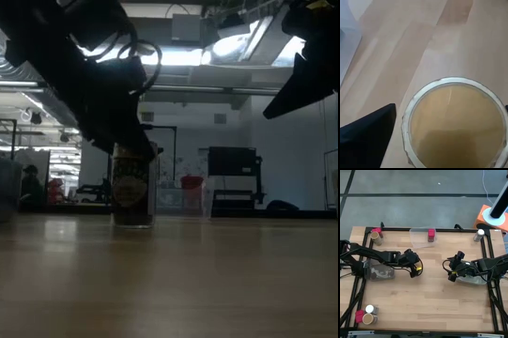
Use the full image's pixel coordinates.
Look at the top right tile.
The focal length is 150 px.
What's the distance to the tan-brown cylinder at (455, 123) from the camera position?
=> 8.6 cm
